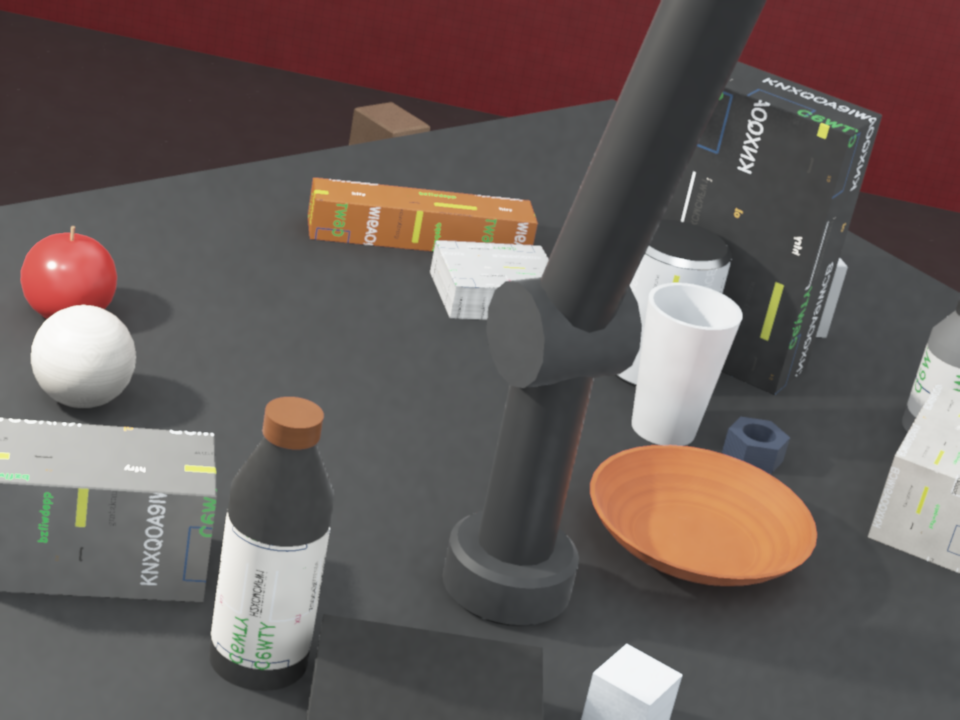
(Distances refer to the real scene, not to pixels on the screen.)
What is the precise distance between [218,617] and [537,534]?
196 millimetres

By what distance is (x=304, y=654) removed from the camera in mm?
1027

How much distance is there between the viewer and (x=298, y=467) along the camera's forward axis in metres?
0.96

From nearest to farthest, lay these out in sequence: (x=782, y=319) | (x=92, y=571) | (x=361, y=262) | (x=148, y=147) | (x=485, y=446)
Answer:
(x=92, y=571)
(x=485, y=446)
(x=782, y=319)
(x=361, y=262)
(x=148, y=147)

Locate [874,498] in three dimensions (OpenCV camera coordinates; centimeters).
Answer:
(27.5, 9.7, 130.8)

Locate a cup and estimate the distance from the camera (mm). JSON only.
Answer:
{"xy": [681, 360], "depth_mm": 1279}

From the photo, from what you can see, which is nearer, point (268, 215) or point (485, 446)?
point (485, 446)

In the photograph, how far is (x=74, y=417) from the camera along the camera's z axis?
4.008ft

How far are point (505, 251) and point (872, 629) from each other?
45.9 centimetres

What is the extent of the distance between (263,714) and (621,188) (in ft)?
1.11

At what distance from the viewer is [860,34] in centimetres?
406.7

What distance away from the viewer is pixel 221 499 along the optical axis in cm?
117.0

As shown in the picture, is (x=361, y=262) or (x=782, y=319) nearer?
(x=782, y=319)

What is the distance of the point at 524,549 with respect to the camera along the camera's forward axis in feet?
3.60

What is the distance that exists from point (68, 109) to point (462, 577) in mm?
2964

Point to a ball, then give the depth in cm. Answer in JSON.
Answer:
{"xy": [83, 356], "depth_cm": 119.2}

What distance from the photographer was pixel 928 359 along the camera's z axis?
4.506 feet

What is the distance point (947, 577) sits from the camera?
48.70 inches

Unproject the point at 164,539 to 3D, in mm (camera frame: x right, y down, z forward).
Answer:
(-177, 101, 1051)
